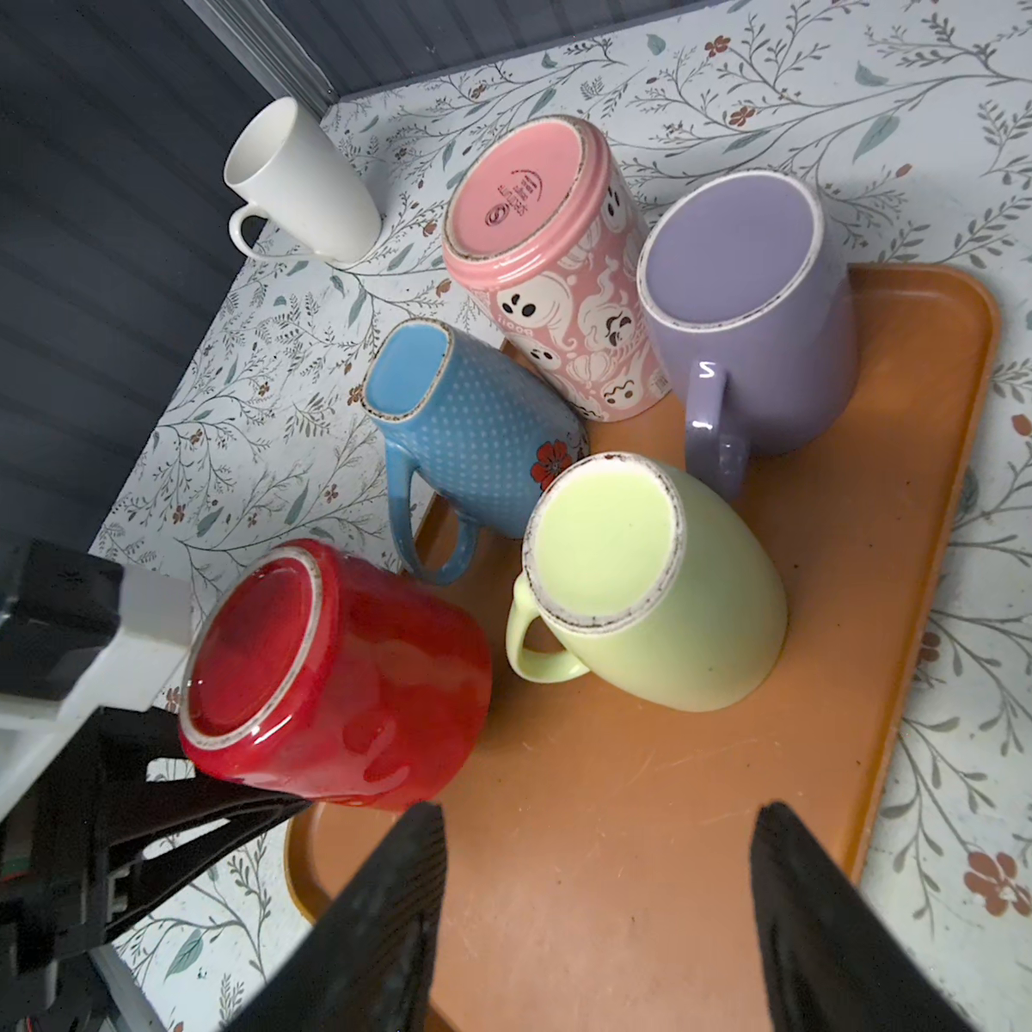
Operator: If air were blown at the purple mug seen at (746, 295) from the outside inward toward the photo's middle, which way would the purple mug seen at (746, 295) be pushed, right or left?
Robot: left
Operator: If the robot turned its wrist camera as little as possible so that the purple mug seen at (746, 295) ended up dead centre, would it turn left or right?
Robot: right
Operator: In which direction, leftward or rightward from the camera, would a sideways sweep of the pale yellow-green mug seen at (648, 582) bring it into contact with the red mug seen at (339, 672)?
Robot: leftward
